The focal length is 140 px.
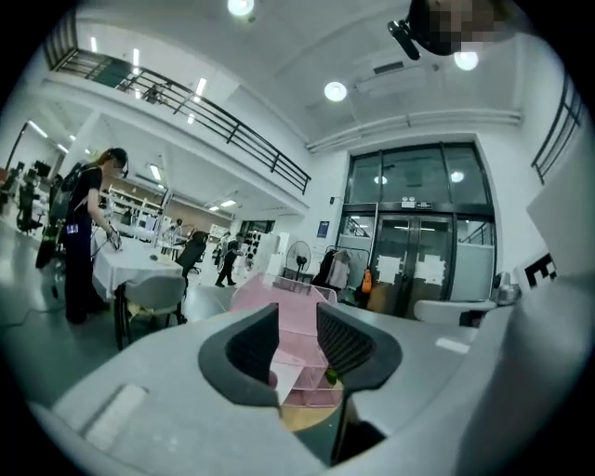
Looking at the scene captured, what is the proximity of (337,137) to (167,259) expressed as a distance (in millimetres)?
4646

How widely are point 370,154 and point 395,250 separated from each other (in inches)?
111.57

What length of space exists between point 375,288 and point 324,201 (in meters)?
2.515

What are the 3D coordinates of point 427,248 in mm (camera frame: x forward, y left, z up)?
(2134, -2540, -238)

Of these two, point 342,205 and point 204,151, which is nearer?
point 204,151

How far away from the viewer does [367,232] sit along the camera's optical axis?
3085 millimetres

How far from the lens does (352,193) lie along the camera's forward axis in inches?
142.99

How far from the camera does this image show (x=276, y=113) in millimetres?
3322

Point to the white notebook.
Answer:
[284,377]

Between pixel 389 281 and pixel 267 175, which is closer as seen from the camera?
pixel 389 281

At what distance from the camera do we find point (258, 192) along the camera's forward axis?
3422mm

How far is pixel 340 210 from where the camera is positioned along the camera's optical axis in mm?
3545

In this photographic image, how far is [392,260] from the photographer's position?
100.00 inches

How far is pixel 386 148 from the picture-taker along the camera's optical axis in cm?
309.2

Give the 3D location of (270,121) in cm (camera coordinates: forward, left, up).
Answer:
(327.5, 73.9, 326.2)

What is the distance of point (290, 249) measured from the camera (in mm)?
3669

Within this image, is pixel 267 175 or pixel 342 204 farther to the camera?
pixel 342 204

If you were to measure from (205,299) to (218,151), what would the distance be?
9.232 feet
